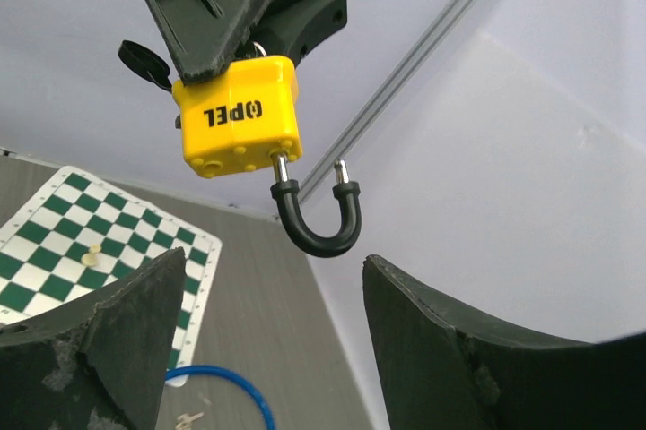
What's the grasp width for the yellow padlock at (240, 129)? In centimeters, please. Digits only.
4.3
